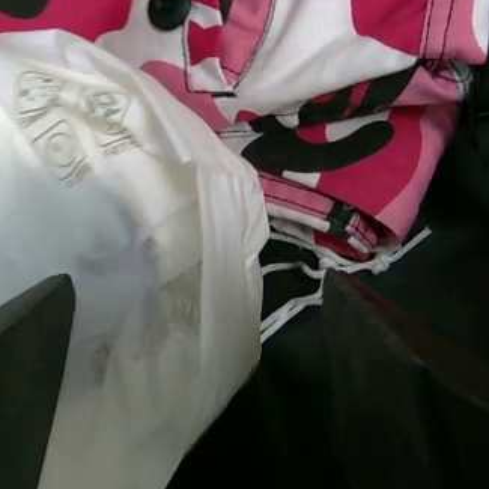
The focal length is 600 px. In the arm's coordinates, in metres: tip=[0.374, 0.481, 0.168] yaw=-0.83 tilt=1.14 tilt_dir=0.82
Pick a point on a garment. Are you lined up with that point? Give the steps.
Garment: pixel (336, 8)
Where the gripper would land if lowered straight down: (197, 284)
Gap right in the image: about 0.041 m
Gap up in the image: about 0.104 m
Image right, in the arm's axes = (cos(yaw), sin(yaw)) = (cos(-0.83), sin(-0.83)) = (0.675, -0.738)
Image up, in the arm's axes = (-sin(yaw), cos(yaw)) = (0.738, 0.675)
Move = gap right * image right + gap up * image up = 0.041 * (0.675, -0.738) + 0.104 * (0.738, 0.675) = (0.104, 0.040) m
Target = tip + move = (0.374, 0.481) + (0.104, 0.040) = (0.478, 0.521) m
Distance to move = sqrt(0.104^2 + 0.040^2) = 0.111 m
Lined up (within 0.02 m)? 0.111 >= 0.02, so no
